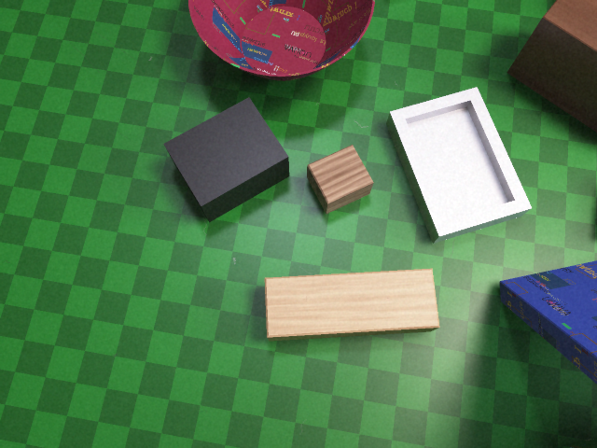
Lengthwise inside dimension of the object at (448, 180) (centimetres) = 6.1
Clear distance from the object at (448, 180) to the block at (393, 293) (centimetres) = 1.9
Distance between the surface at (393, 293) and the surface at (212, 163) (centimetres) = 11.1
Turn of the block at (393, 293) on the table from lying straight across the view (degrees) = 3
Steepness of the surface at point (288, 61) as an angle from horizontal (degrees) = 0
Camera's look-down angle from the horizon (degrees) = 73
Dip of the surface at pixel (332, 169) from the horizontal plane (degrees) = 0
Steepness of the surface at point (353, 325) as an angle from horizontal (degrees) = 1
